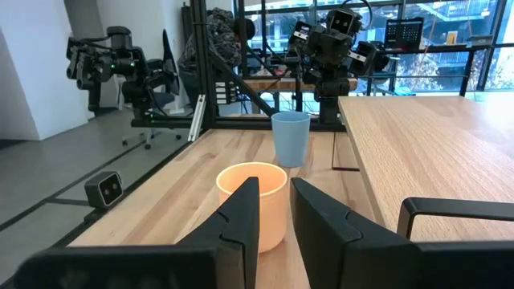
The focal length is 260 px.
Q: Find the true width of the blue cup. Round it.
A: Roughly 0.07 metres.
Q: What's the z-distance of the blue cup from the camera? Round it.
A: Roughly 0.49 metres.
Q: How long is the blue cup physically? Round it.
A: 0.12 metres.
